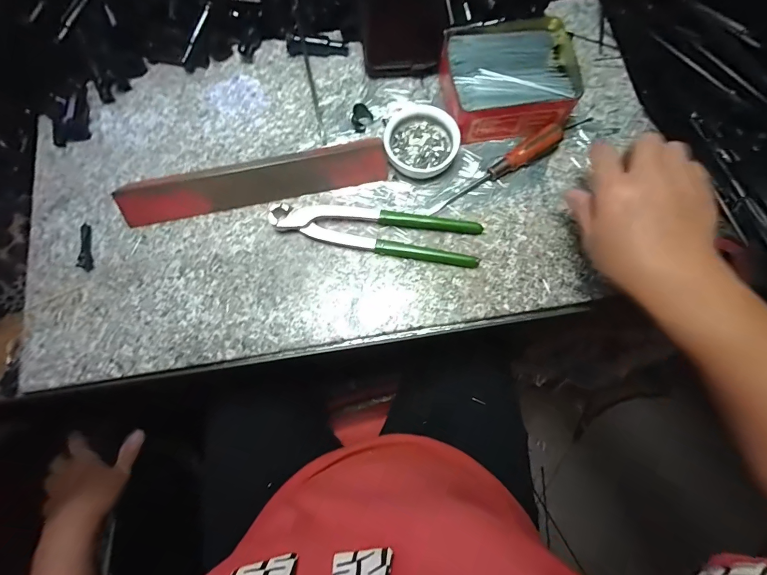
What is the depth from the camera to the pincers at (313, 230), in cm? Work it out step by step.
Edge pixels: (273, 226), (479, 259)
Physical size parallel to the image plane ≈ 20.2 cm
Size in pixels = √((479 − 273)² + (259 − 226)²) = 209 px
Focal length ≈ 380 px
Distance from the camera = focal length × physical size / size in pixels = 380 × 20.2 / 209 = 36.7 cm
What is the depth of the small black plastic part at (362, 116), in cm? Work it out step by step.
Edge pixels: (361, 102), (361, 133)
Physical size parallel to the image plane ≈ 3.1 cm
Size in pixels = 133 − 102 = 31 px
Distance from the camera = focal length × physical size / size in pixels = 380 × 3.1 / 31 = 38.0 cm
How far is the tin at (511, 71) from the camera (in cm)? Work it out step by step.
Edge pixels: (438, 81), (583, 82)
Physical size parallel to the image plane ≈ 14.9 cm
Size in pixels = √((583 − 438)² + (82 − 81)²) = 145 px
Distance from the camera = focal length × physical size / size in pixels = 380 × 14.9 / 145 = 39.0 cm
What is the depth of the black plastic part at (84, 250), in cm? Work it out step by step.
Edge pixels: (90, 224), (84, 271)
Physical size parallel to the image plane ≈ 4.5 cm
Size in pixels = √((90 − 84)² + (271 − 224)²) = 47 px
Distance from the camera = focal length × physical size / size in pixels = 380 × 4.5 / 47 = 36.4 cm
